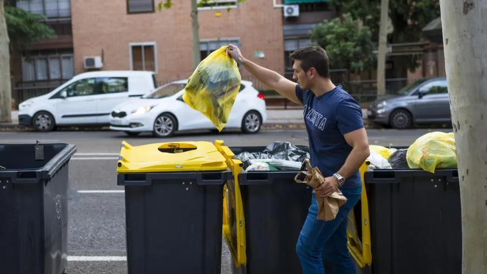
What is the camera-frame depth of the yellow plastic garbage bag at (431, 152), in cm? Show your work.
Opposite edges: (406, 155), (456, 155)
Physical size parallel to the image plane ≈ 32.7 cm
Apparent size = 456 - 406 = 50 px
Focal length ≈ 720 px
Distance = focal length × physical size / apparent size = 720 × 32.7 / 50 = 470.9 cm
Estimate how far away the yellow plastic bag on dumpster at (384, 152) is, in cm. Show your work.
Opposite edges: (369, 145), (396, 150)
Physical size parallel to the image plane ≈ 19.7 cm
Apparent size = √((396 - 369)² + (150 - 145)²) = 27 px
Distance = focal length × physical size / apparent size = 720 × 19.7 / 27 = 525.3 cm
